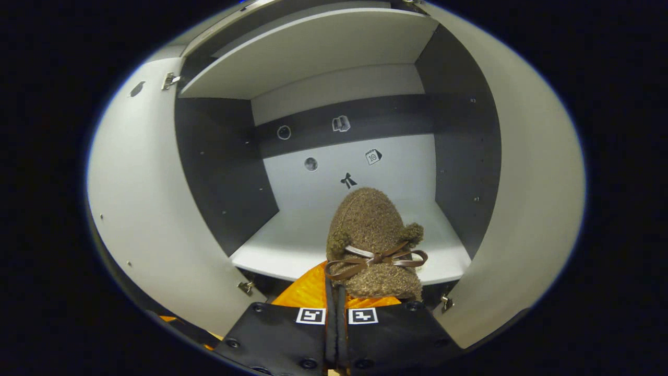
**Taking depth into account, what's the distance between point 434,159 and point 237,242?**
The distance is about 551 millimeters.

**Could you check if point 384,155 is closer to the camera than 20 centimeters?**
no

